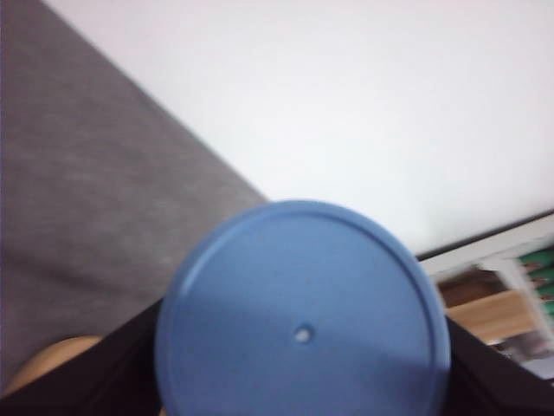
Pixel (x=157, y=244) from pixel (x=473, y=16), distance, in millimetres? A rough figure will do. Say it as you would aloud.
Five hundred ninety-six millimetres

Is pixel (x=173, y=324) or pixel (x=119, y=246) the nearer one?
Pixel (x=173, y=324)

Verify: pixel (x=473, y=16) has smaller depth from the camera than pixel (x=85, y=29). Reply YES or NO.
NO

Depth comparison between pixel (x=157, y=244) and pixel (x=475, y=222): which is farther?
Pixel (x=475, y=222)

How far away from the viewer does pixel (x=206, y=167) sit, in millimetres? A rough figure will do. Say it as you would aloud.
Seven hundred thirty-two millimetres

